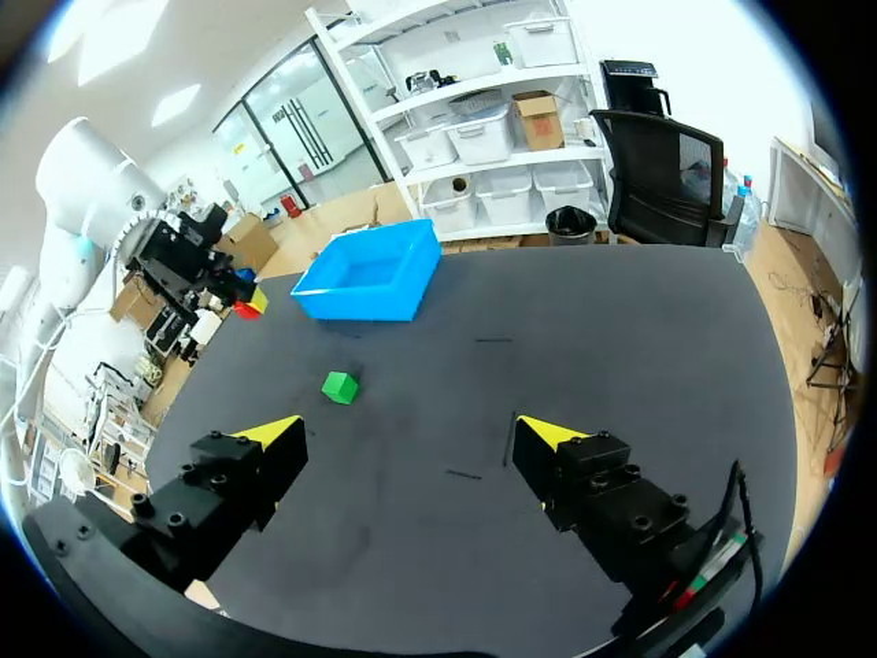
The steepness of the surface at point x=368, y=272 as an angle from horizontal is 4 deg.
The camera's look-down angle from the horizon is 46 deg.
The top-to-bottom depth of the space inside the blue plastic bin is 6.8 cm.
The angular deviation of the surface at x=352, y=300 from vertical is 0 deg.
